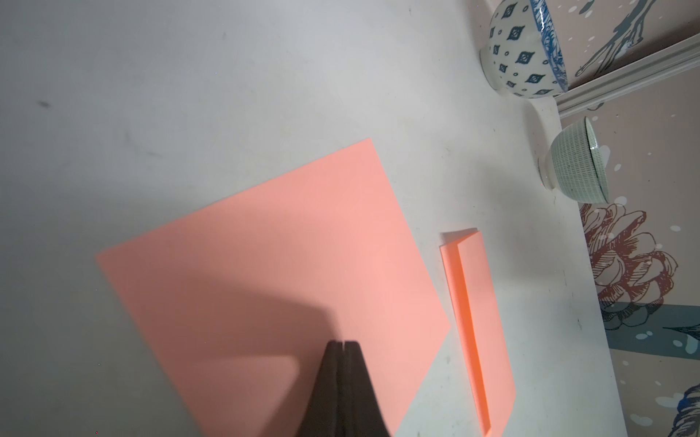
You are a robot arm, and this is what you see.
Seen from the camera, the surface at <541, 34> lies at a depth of 21.8cm.
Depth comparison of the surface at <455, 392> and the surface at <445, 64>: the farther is the surface at <445, 64>.
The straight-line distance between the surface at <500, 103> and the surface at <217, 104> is 31.4cm.
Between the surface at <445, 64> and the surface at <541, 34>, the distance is 9.7cm.
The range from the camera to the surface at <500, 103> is 28.6cm.
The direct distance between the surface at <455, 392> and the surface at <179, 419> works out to 14.3cm.
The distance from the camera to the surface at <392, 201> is 13.4cm.
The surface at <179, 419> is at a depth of 6.7cm.
